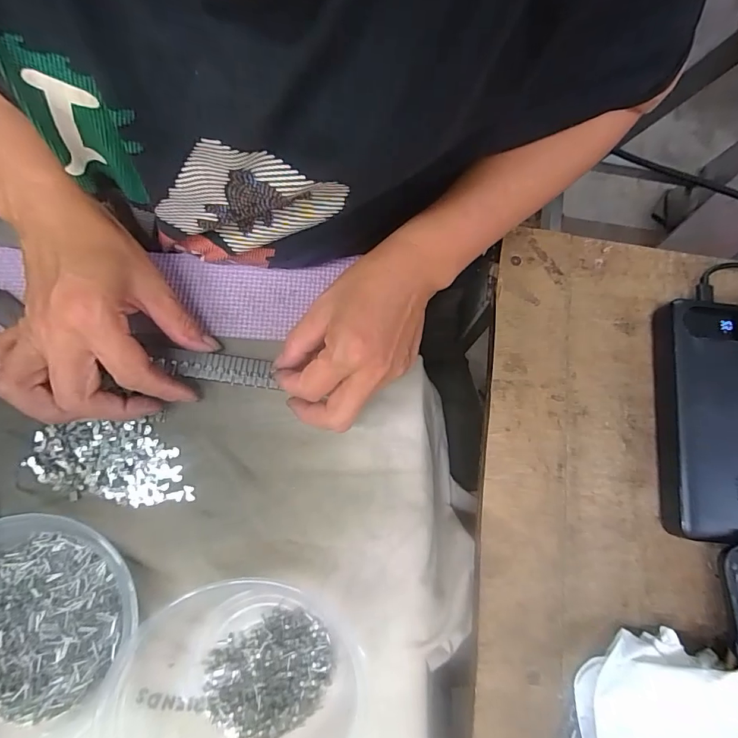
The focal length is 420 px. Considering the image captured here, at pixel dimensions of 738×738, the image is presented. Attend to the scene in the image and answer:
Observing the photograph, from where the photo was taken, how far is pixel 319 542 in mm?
288

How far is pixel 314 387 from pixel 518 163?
188 millimetres

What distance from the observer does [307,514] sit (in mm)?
290

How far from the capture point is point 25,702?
25.0 cm

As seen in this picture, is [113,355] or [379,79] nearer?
[379,79]

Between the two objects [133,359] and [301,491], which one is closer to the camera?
[133,359]

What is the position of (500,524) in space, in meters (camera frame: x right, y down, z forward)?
(0.085, 0.100, 0.262)

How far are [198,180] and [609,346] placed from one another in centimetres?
28.0

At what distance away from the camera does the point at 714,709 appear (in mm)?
201

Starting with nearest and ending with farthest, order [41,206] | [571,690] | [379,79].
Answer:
[379,79] < [571,690] < [41,206]

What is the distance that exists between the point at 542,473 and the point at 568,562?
0.056 metres

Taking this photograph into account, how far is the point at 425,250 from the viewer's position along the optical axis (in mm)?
261

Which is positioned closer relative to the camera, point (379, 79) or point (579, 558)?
point (379, 79)

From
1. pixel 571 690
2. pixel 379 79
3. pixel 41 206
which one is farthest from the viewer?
pixel 41 206

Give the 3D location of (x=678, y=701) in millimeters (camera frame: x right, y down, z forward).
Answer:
(164, 176, 206)

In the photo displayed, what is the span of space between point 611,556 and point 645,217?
1230 millimetres

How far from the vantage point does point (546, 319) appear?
0.954ft

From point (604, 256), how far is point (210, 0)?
0.278 metres

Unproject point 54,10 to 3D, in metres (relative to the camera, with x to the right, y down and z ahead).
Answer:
(-0.114, -0.132, 0.169)

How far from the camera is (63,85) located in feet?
0.657

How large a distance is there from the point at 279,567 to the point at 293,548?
15mm

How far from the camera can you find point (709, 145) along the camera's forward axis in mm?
1229

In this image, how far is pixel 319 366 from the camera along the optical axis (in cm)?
25.3
